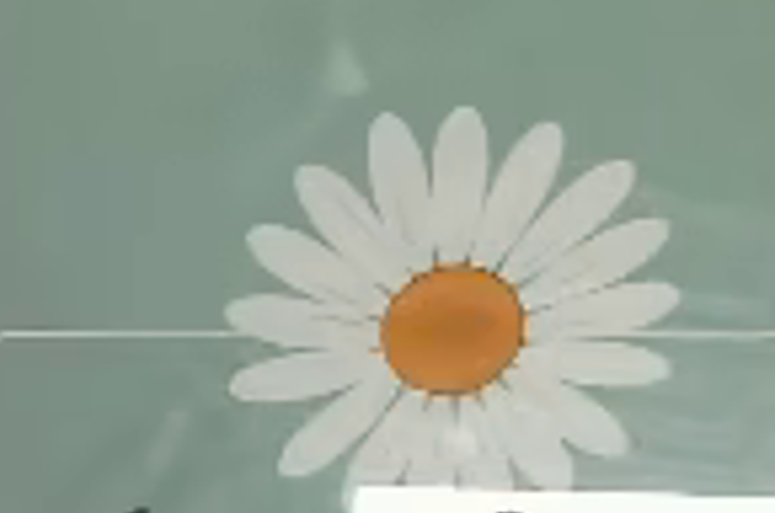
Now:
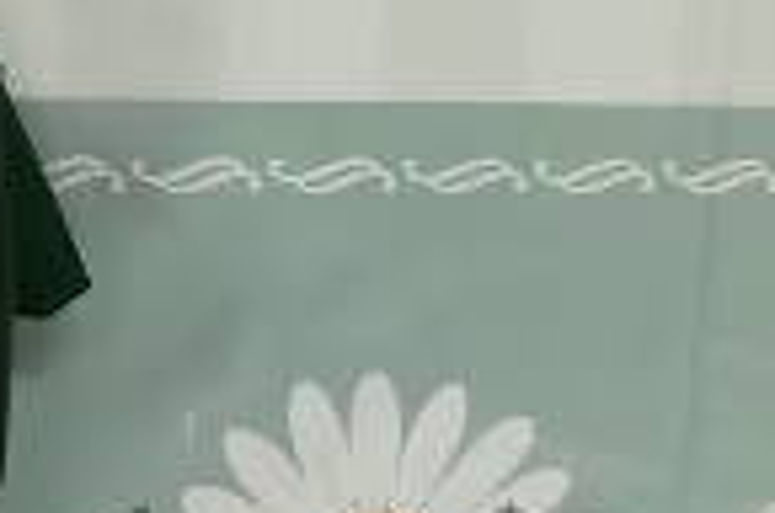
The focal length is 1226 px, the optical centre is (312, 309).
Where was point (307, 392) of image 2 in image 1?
[388, 126]
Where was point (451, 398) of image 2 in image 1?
[545, 137]
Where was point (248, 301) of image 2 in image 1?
[328, 21]
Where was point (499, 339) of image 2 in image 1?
[604, 73]
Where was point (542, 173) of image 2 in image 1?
out of view
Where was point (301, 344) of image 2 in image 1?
[385, 71]
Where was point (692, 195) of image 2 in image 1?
out of view
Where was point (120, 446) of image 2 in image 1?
[184, 177]
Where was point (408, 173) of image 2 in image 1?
out of view
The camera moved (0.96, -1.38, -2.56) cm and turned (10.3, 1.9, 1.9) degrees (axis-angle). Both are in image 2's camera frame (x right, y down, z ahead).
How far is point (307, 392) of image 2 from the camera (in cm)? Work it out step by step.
Same point in image 1: (388, 126)
Lens distortion: small
With the camera's turn undone = (388, 126) rotated by (-10.3, -1.9, -1.9) degrees = (344, 346)
Shift in y = 346 - 392 = -46 px
Pixels from centre = 346 - 309 = 37 px
Depth = (focal length × move down - pixels from centre × move ahead) / shift = (1226 × (-1.38) - 37 × (-2.56)) / (-46) = (-1691.88 - (-94.72)) / (-46) = -1597.16 / (-46) = 34.7 cm
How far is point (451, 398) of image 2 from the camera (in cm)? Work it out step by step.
Same point in image 1: (545, 137)
Lens distortion: small
With the camera's turn undone = (545, 137) rotated by (-10.3, -1.9, -1.9) degrees = (499, 352)
Shift in x = 499 - 451 = 48 px
Pixels from centre = 499 - 312 = 187 px
Depth = (focal length × move right - pixels from centre × move ahead) / shift = (1226 × 0.96 - 187 × (-2.56)) / 48 = (1176.96 - (-478.72)) / 48 = 1655.68 / 48 = 34.5 cm
